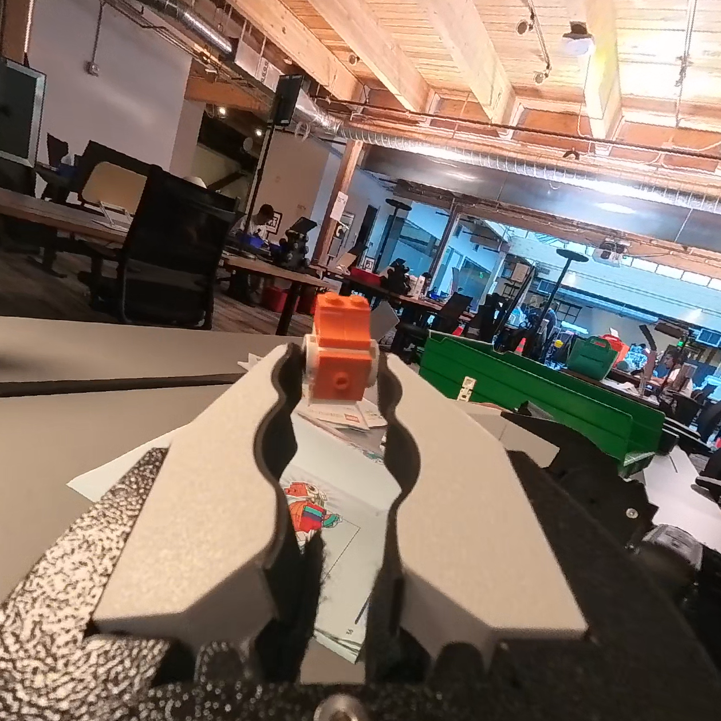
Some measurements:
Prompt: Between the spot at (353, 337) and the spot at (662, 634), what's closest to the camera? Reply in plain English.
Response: The spot at (662, 634) is closer to the camera.

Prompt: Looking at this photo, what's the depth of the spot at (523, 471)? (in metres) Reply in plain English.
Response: Roughly 0.1 m.

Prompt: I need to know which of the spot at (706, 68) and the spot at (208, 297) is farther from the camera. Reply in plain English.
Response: The spot at (706, 68) is the farther one.

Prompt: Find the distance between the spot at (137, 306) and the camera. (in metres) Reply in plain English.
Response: 2.0 m.

